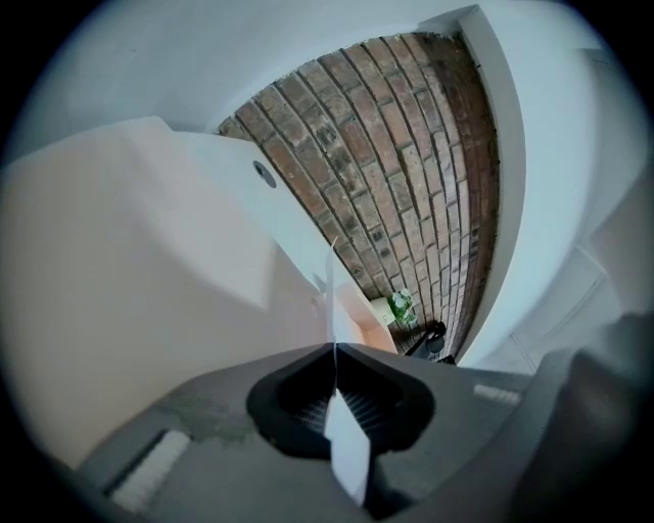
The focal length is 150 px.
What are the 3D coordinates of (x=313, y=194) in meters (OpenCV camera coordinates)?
(-0.047, -0.184, 0.383)

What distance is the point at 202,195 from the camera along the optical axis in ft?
0.34

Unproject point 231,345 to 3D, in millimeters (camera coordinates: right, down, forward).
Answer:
(-59, 48, 76)

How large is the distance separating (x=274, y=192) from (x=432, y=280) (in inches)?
28.20

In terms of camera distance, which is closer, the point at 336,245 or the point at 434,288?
the point at 336,245

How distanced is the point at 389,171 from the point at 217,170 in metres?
0.39

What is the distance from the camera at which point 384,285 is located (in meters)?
0.61

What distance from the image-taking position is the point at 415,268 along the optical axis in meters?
0.58

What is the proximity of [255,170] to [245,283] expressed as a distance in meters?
0.23

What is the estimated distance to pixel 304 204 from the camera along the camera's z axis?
39.5 centimetres

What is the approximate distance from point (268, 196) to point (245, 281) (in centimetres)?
18.0

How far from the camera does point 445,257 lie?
1.848 ft

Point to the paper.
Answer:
[344, 450]

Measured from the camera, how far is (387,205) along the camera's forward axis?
16.47 inches

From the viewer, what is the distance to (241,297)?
0.338 ft

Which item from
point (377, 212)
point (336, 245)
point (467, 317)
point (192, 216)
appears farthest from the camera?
point (467, 317)

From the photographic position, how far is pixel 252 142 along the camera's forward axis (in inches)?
10.89

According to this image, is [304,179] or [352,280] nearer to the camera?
[304,179]
